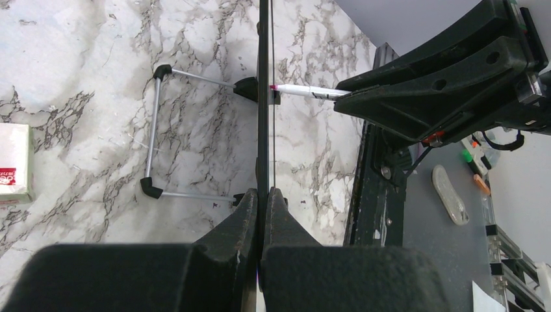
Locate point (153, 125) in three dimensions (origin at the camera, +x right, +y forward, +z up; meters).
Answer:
(-0.136, 0.306, 0.037)

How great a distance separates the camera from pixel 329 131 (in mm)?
494

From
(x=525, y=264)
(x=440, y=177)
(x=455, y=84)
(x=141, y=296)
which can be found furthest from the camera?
(x=525, y=264)

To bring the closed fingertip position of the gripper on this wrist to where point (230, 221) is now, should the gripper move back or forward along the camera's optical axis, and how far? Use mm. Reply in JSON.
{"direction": "back", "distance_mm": 53}

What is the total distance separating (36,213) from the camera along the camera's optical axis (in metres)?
0.226

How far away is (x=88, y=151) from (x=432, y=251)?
24.37 inches

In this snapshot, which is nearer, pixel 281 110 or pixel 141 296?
pixel 141 296

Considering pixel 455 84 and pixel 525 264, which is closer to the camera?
pixel 455 84

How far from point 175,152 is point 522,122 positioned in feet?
1.039

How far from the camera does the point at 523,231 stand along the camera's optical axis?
876mm

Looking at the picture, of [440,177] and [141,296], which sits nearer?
[141,296]

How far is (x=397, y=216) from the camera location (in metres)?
0.534

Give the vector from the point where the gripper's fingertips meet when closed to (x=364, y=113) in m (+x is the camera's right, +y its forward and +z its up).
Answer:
(0.083, 0.097, 0.059)

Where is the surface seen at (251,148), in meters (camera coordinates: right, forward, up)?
(-0.037, 0.381, 0.015)

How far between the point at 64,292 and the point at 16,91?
30.3 cm

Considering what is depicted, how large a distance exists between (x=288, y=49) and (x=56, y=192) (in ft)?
1.306

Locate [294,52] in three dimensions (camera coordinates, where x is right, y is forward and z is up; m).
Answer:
(0.028, 0.503, 0.190)

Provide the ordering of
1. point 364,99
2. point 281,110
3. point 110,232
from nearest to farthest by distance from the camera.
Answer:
point 364,99 < point 110,232 < point 281,110

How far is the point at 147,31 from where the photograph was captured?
1.107ft

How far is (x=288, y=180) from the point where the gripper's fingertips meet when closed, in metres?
0.254

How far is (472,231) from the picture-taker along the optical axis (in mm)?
724

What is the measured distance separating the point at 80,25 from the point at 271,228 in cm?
33.1

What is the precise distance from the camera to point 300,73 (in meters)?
0.497

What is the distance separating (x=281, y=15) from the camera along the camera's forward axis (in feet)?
1.688

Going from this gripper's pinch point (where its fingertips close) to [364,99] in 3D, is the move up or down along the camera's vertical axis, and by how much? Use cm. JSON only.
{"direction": "up", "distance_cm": 6.7}

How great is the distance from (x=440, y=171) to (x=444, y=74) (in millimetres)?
579

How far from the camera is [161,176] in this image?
29.5cm
